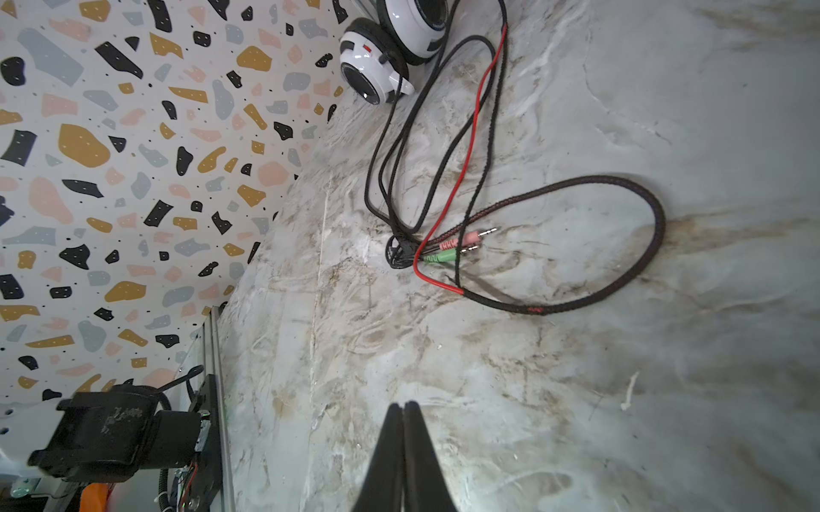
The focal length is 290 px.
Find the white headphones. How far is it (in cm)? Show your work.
Pixel: (377, 48)
Endpoints: (340, 52), (436, 52)
Apparent size = 436 - 340 = 96 px
Real size ~ 12.5 cm
Depth = focal length * real size / apparent size = 290 * 12.5 / 96 = 37.8 cm
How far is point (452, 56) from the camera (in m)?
0.364
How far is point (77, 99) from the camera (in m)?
0.470
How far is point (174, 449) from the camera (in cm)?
36.5
